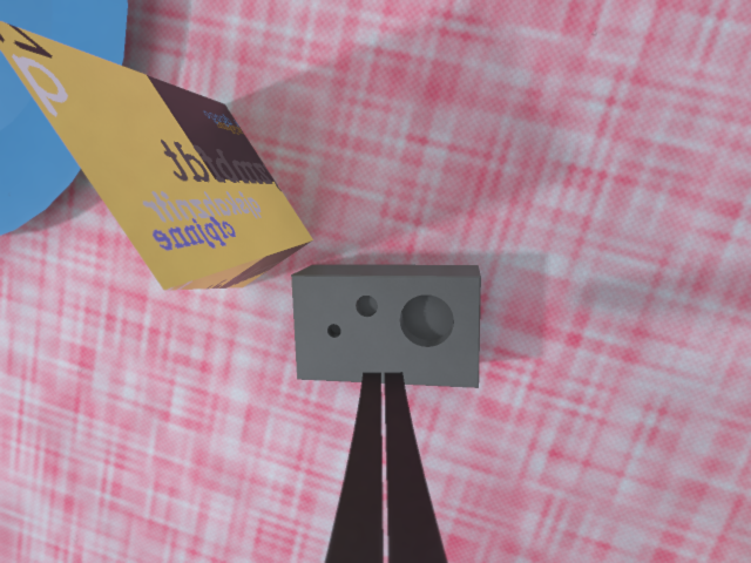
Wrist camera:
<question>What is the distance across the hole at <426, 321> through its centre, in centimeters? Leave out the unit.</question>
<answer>1.9</answer>
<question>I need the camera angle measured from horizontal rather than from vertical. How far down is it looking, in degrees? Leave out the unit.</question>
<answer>75</answer>
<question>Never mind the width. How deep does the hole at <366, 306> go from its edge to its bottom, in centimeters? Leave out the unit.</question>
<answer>0.5</answer>
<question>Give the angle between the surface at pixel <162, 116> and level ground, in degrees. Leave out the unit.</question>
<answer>90</answer>
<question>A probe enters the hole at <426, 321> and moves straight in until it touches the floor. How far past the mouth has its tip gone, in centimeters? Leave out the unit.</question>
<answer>0.8</answer>
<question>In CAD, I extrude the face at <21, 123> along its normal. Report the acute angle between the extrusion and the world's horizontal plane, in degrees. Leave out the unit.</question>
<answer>69</answer>
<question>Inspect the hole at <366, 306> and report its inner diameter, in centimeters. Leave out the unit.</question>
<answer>0.8</answer>
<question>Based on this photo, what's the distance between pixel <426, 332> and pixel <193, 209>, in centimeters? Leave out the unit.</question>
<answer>9.2</answer>
